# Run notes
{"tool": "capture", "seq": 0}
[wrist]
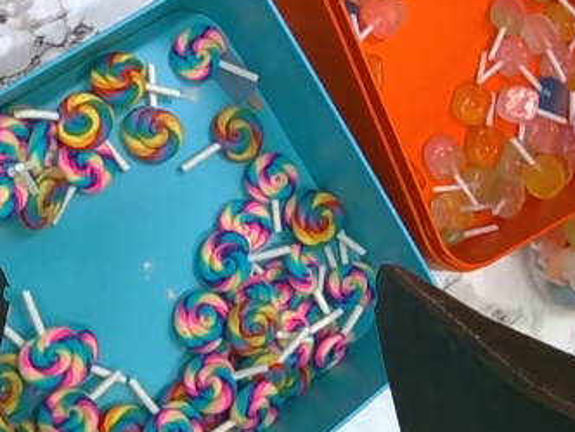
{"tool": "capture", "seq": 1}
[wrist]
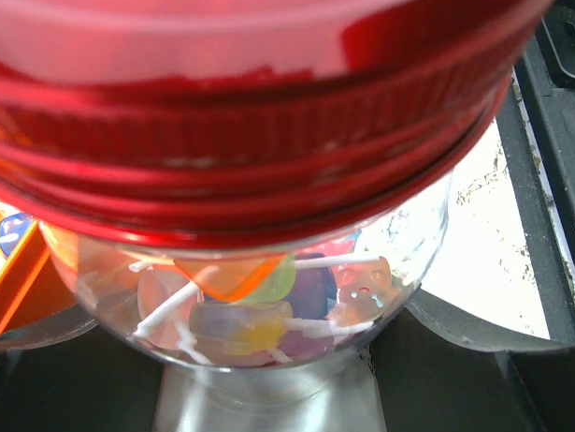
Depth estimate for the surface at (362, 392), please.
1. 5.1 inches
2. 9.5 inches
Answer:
1
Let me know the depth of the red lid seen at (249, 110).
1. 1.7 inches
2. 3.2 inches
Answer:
1
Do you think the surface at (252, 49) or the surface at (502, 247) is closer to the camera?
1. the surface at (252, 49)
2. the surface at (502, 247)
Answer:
1
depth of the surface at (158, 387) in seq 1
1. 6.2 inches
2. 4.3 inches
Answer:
2
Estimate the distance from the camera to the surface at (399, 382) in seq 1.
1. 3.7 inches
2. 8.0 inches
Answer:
1
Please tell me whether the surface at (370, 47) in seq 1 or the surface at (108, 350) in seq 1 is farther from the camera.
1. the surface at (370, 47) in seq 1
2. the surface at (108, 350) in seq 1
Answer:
2
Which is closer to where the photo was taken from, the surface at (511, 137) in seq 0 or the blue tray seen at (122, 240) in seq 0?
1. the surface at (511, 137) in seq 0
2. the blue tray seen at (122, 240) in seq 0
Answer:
2
